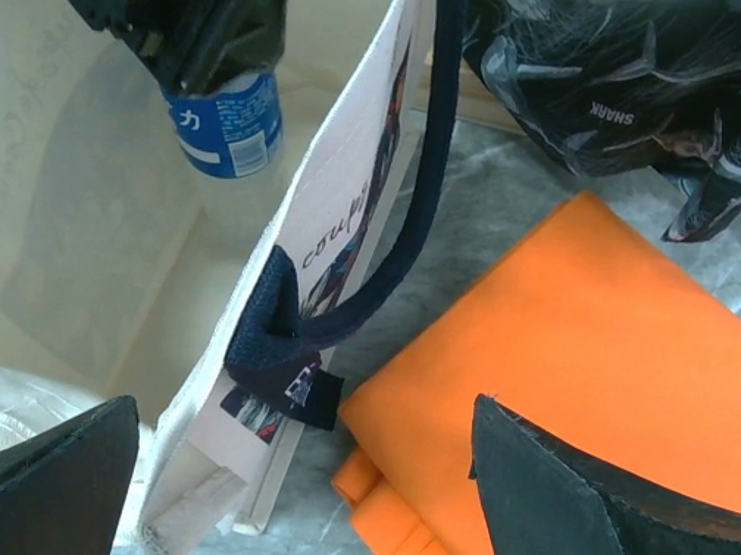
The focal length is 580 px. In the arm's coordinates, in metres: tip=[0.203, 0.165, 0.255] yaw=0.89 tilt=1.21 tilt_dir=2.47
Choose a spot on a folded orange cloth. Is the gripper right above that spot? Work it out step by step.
Folded orange cloth: at (605, 373)
Spot straight below the gripper: (329, 490)
Error right in the picture ≈ 0.178 m
Error up in the picture ≈ 0.069 m
Picture right, in the arm's axes = (cos(yaw), sin(yaw)) = (cos(0.89), sin(0.89)) = (0.629, 0.777)
Picture up, in the arm's axes = (-sin(yaw), cos(yaw)) = (-0.777, 0.629)
Move = error right · picture right + error up · picture up = 0.178 · (0.629, 0.777) + 0.069 · (-0.777, 0.629) = (0.058, 0.182) m
New position = tip + move = (0.203, 0.165) + (0.058, 0.182) = (0.261, 0.347) m
Length of the move = √(0.058² + 0.182²) = 0.191 m
Lined up (within 0.02 m)? 0.191 ≥ 0.02, so no
